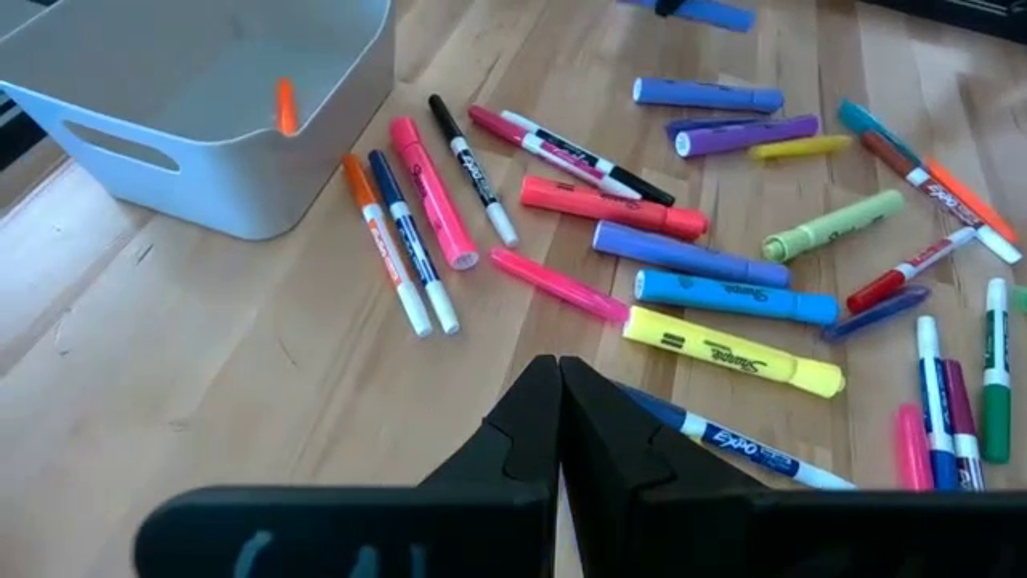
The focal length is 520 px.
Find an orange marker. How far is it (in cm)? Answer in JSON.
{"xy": [982, 209], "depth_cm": 37.7}
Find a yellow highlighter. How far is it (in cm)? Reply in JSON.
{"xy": [653, 328], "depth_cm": 28.2}
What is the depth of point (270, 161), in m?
0.255
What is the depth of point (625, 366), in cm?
28.4
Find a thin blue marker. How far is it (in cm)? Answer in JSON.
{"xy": [393, 199], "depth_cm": 31.5}
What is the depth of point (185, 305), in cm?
27.3
